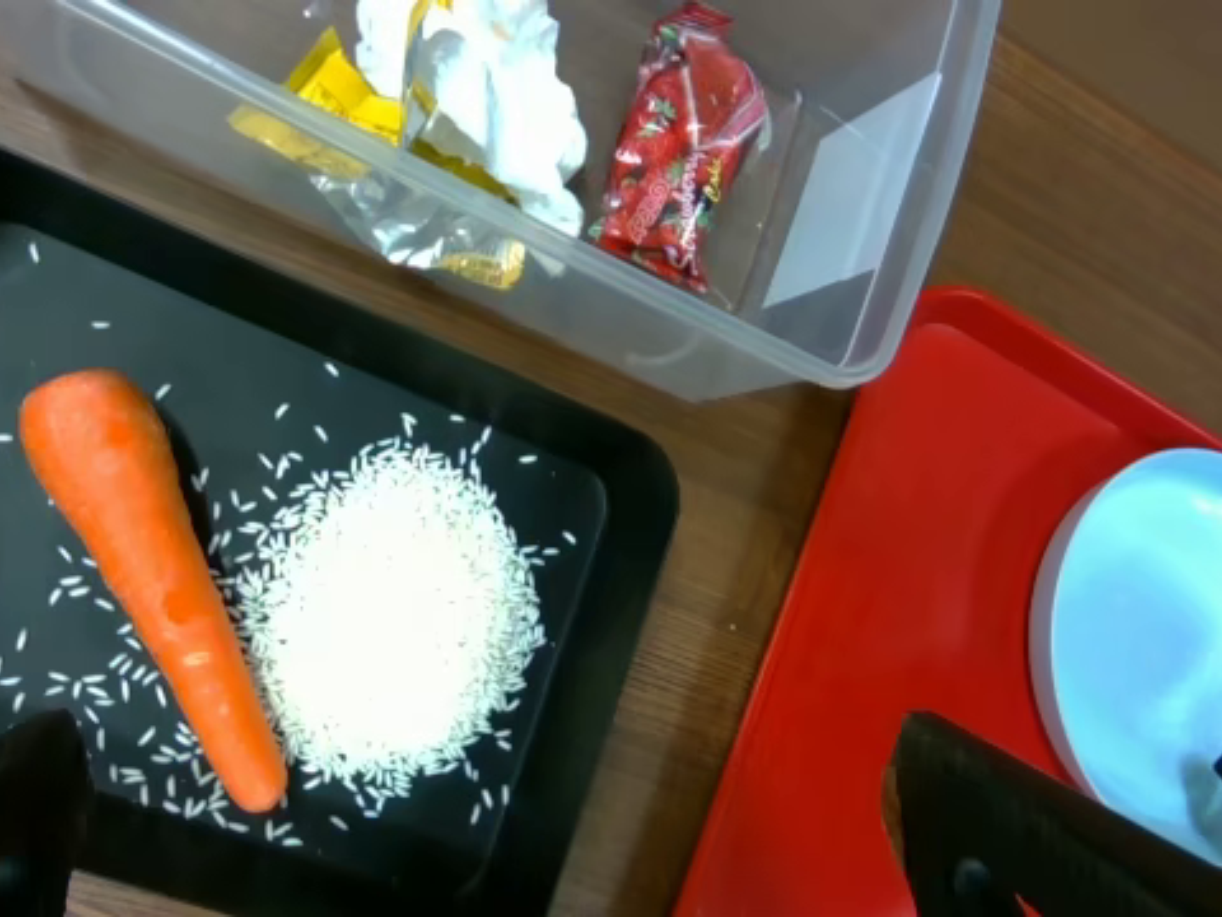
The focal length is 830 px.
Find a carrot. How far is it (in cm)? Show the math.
Location: (90, 421)
Endpoints: (63, 377), (276, 804)
Apparent span = sqrt((276 - 63)**2 + (804 - 377)**2) = 477 px
Actual span ~ 14.7 cm
Distance from the camera = focal length * actual span / apparent span = 830 * 14.7 / 477 = 25.6 cm
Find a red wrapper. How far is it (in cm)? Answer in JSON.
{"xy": [693, 123], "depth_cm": 32.2}
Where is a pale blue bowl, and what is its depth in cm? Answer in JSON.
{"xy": [1169, 599], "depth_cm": 39.2}
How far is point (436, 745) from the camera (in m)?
0.296
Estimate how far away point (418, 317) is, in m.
0.313
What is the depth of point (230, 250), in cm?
27.0
